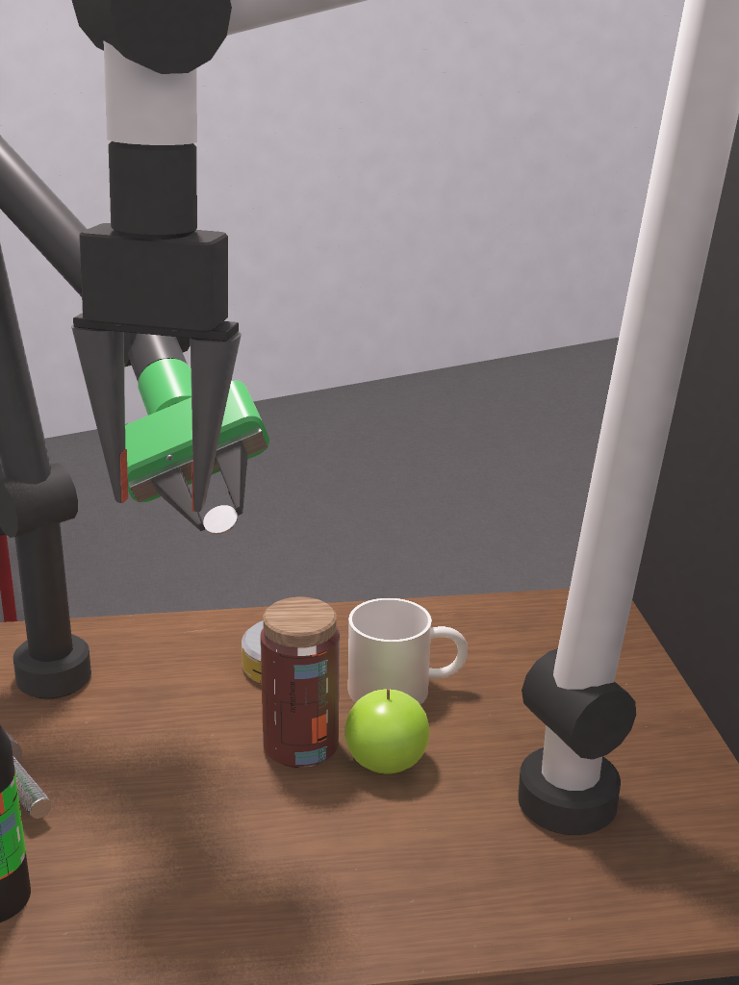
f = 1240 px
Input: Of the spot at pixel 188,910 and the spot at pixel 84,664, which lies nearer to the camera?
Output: the spot at pixel 188,910
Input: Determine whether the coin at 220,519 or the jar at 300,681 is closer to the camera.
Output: the coin
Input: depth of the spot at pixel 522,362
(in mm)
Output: about 4383 millimeters
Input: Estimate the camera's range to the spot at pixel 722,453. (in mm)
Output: about 1121 millimeters
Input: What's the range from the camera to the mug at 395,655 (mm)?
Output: about 1148 millimeters
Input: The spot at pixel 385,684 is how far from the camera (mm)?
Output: about 1162 millimeters
